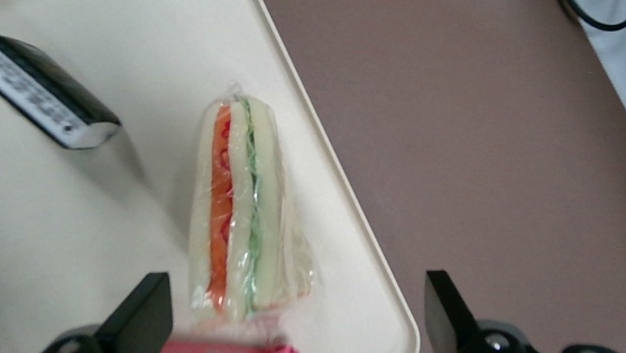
Please determine how far apart the sandwich at (244, 207) and the small black packet at (39, 92) are. Answer in cm. Use a full sentence.
distance from the sandwich to the small black packet is roughly 13.3 centimeters

What size is the sandwich along its longest edge, in cm? Use a full sentence.
The physical length of the sandwich comes to roughly 14.4 centimeters.

